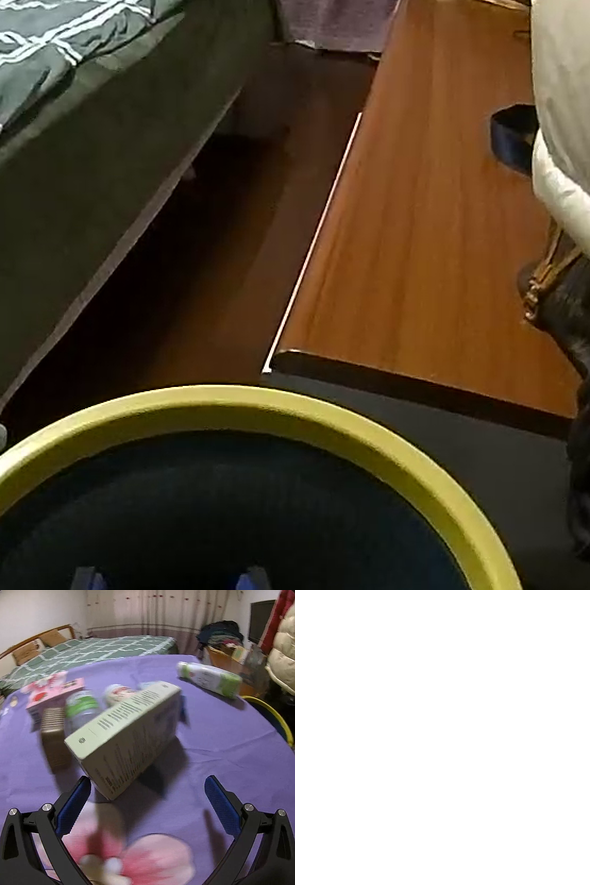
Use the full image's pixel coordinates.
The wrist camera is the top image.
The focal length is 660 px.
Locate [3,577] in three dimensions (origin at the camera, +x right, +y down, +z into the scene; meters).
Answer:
(-0.118, 0.114, 0.230)

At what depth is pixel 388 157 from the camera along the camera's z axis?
0.719 m

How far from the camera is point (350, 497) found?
270 mm

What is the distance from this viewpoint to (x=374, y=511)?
265mm

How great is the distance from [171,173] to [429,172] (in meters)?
0.750

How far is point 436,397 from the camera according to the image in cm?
46.0

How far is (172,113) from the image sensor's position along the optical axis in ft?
4.303

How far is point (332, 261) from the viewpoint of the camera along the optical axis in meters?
0.559

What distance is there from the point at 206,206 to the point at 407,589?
1.532m

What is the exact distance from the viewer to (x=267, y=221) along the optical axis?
1.679 meters

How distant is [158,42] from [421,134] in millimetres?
683

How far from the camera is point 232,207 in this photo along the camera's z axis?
1.724m

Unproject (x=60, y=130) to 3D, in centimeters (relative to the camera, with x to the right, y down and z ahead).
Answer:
(-34.3, -26.2, 93.2)

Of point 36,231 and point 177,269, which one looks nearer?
point 36,231

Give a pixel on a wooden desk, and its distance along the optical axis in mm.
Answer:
[430,223], 615 mm

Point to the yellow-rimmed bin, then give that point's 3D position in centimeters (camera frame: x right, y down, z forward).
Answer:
(513, 583), at (8.4, 9.9, 21.3)

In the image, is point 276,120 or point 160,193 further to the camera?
point 276,120

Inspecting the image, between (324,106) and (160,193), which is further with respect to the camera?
(324,106)

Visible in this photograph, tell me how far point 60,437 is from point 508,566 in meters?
0.184
